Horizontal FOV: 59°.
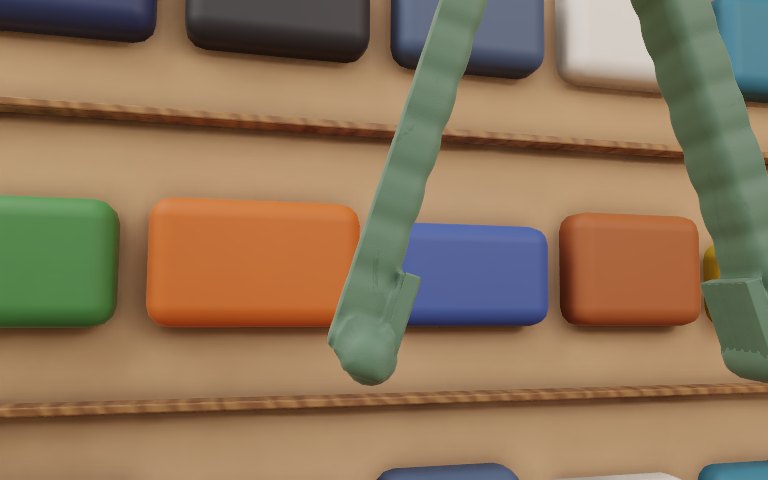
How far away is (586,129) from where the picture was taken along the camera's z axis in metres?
1.144

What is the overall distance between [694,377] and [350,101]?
2.424ft

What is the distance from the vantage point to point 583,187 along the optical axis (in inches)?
44.64

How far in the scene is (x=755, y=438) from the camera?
1180 millimetres

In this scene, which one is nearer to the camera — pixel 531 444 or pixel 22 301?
pixel 22 301

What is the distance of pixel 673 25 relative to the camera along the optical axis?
271 mm

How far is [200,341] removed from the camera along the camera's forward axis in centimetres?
96.1

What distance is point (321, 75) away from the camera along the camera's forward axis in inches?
40.78

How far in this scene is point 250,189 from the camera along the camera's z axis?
99.5 cm

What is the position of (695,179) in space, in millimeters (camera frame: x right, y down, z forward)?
(130, -25, 286)

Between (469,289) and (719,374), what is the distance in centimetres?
50.5

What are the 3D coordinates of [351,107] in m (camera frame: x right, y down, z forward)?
(-0.050, -0.203, 1.044)

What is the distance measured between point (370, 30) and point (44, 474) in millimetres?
781

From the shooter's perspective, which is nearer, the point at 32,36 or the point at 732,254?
the point at 732,254

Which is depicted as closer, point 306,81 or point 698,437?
point 306,81

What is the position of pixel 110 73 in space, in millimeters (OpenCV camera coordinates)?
(-384, -234, 959)

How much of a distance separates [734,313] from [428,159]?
0.451 ft

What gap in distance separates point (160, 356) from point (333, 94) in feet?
1.501

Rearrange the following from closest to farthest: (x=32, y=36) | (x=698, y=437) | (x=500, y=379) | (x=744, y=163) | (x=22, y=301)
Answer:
1. (x=744, y=163)
2. (x=22, y=301)
3. (x=32, y=36)
4. (x=500, y=379)
5. (x=698, y=437)

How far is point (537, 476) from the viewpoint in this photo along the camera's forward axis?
1.073 meters

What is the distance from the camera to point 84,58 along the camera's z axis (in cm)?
95.2

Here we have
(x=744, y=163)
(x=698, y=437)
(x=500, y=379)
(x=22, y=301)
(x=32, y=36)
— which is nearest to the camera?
(x=744, y=163)

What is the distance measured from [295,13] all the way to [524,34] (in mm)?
356
